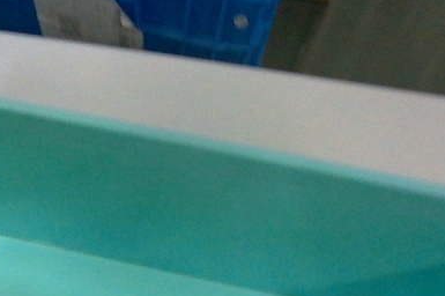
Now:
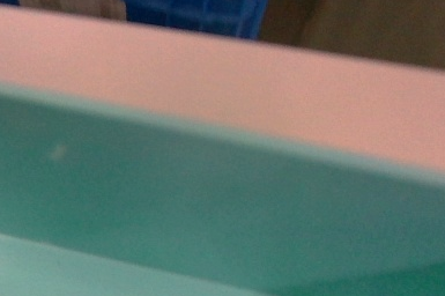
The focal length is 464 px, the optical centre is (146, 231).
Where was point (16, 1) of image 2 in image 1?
[39, 30]
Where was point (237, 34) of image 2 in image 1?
[246, 61]
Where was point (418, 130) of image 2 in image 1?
[417, 148]
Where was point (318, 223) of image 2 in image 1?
[338, 230]
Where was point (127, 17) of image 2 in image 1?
[144, 46]
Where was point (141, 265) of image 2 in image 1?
[173, 271]
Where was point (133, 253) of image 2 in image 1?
[166, 260]
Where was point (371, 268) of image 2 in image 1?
[383, 270]
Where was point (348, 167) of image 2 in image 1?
[367, 180]
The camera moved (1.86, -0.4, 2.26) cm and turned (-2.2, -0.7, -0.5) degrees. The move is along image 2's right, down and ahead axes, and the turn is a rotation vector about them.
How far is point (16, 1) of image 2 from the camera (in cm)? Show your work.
Match in image 1: (39, 30)
Lens distortion: small
Without the rotation = (39, 30) rotated by (2.2, 0.7, 0.5) degrees = (45, 8)
Disparity in x = 45 − 16 = 29 px
Pixels from centre = 45 − 146 = -101 px
Depth = (focal length × move right − pixels from centre × move ahead) ÷ disparity = (464 × 1.86 − (-101) × 2.26) ÷ 29 = (863.04 − (-228.26)) ÷ 29 = 1091.3 ÷ 29 = 37.6 cm
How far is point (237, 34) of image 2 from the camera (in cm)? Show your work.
Match in image 1: (246, 61)
Lens distortion: small
Without the rotation = (246, 61) rotated by (2.2, 0.7, 0.5) degrees = (255, 41)
Disparity in x = 255 − 237 = 18 px
Pixels from centre = 255 − 146 = 109 px
Depth = (focal length × move right − pixels from centre × move ahead) ÷ disparity = (464 × 1.86 − 109 × 2.26) ÷ 18 = (863.04 − 246.34) ÷ 18 = 616.7 ÷ 18 = 34.3 cm
